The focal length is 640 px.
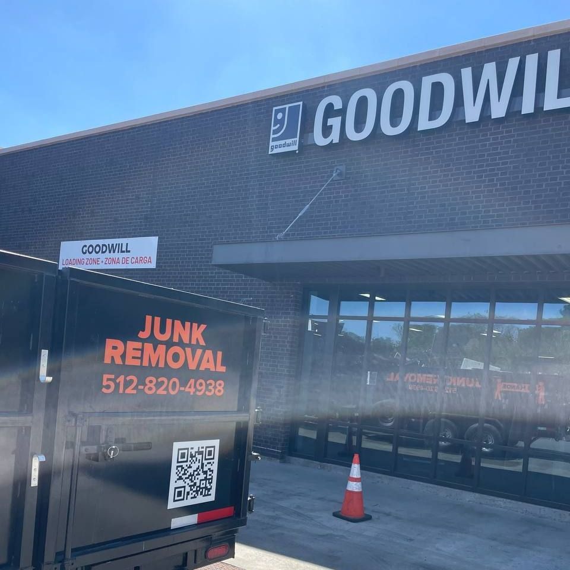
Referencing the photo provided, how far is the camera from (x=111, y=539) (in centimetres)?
383

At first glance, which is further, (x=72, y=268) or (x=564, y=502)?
(x=564, y=502)

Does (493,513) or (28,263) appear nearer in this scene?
(28,263)

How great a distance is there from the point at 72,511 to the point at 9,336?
1.03 metres

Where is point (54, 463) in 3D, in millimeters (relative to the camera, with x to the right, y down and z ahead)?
(-1220, 946, 3412)

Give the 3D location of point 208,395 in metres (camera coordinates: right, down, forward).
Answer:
(-0.54, 0.78, 4.54)

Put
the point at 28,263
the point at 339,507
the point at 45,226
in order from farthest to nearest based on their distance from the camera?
the point at 45,226, the point at 339,507, the point at 28,263

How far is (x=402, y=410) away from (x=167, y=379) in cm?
717

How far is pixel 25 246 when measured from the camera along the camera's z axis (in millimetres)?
16656

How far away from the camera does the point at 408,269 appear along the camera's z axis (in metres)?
9.98

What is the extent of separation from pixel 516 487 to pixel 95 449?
761 cm

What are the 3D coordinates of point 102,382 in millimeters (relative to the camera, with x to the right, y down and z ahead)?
(-1067, 571, 3760)

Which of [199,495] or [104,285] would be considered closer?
[104,285]

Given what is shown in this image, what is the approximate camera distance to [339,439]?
11.4 m

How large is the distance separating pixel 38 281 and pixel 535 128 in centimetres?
809

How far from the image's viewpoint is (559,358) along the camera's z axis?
30.3ft

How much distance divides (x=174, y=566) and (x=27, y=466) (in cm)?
148

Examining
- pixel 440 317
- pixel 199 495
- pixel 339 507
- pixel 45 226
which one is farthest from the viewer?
pixel 45 226

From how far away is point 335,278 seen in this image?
37.5 feet

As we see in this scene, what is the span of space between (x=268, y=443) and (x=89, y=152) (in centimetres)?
832

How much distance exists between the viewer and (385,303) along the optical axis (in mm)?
11078

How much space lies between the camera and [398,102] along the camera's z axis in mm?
10828

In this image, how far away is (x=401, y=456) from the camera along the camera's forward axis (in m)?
10.6
